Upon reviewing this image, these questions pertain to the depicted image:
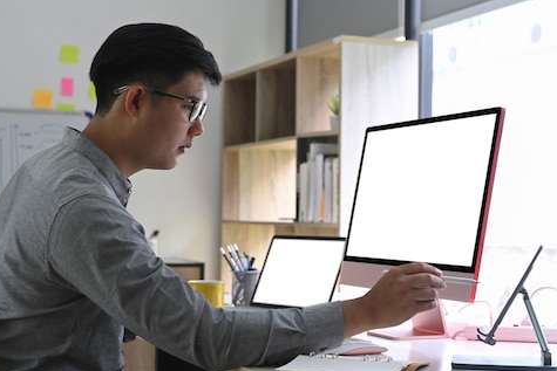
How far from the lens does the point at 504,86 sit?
11.8 feet

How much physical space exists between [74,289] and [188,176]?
9.85 feet

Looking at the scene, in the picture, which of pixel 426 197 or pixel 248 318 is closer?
pixel 248 318

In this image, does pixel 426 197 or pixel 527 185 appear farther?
pixel 527 185

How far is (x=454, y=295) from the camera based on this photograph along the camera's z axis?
5.74 feet

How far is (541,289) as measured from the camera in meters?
2.09

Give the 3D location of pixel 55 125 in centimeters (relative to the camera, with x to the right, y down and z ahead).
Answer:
(-108, -29, 425)

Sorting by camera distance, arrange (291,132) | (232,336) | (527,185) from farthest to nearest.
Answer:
(291,132), (527,185), (232,336)

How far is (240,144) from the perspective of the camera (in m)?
4.43

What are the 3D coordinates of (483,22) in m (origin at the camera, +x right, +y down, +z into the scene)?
(0.83, -0.66, 3.57)

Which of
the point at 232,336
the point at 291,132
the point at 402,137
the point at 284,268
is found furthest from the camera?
the point at 291,132

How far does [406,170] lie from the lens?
2.03 meters

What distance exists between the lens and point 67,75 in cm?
430

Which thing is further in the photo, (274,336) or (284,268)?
(284,268)

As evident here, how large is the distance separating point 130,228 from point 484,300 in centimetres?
117

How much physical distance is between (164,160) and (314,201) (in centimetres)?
195

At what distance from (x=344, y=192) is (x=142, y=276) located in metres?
2.10

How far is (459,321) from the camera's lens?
214cm

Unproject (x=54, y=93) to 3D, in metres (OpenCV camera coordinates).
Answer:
(-1.09, -0.45, 4.27)

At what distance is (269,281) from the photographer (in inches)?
100

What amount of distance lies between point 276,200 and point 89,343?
293 cm

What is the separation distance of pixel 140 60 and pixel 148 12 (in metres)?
2.83

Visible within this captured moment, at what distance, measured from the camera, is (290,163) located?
4492 millimetres
